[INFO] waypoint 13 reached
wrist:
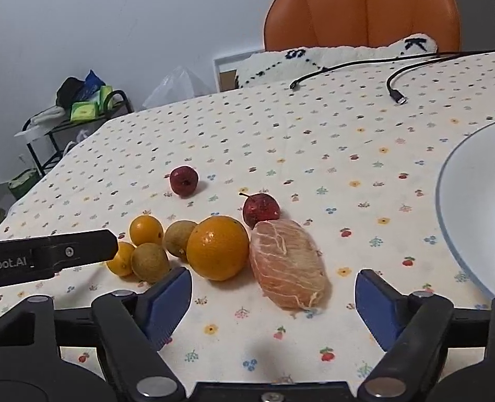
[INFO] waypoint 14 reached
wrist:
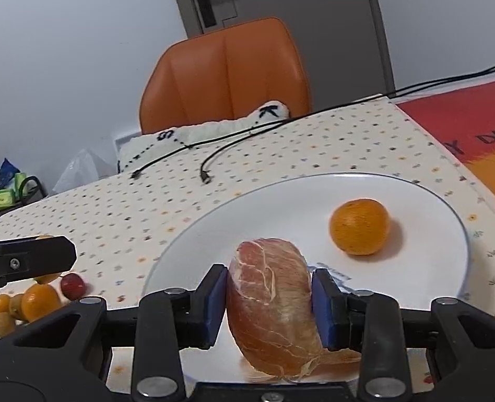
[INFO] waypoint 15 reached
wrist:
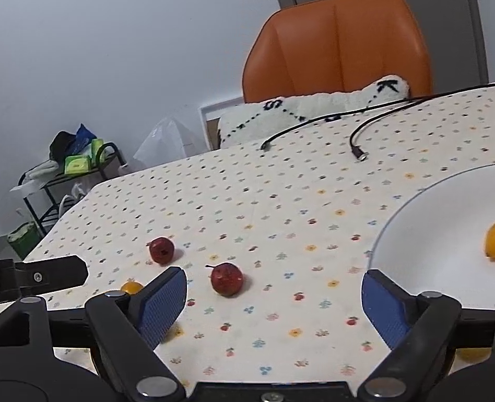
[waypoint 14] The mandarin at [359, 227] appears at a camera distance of 25 centimeters.
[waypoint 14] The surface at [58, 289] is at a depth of 36 centimeters.
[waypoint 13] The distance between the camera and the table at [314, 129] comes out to 37 centimeters.
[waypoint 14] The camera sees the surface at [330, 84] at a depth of 175 centimeters.
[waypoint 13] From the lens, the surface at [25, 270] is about 16 centimeters away.
